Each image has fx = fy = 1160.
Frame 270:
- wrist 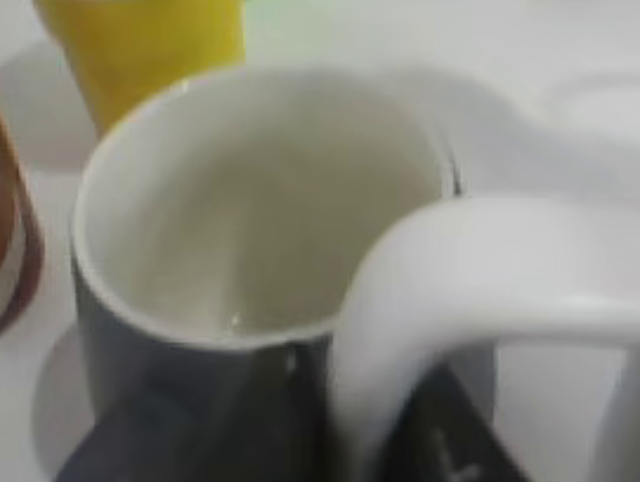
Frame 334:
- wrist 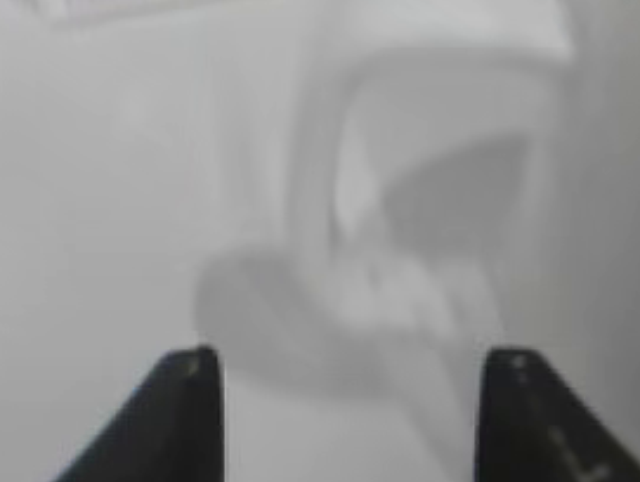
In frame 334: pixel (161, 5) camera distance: 0.251 meters
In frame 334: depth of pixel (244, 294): 0.192 meters
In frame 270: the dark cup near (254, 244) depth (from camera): 0.283 meters
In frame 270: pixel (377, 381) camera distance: 0.100 meters
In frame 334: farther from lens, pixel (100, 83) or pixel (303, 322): pixel (100, 83)
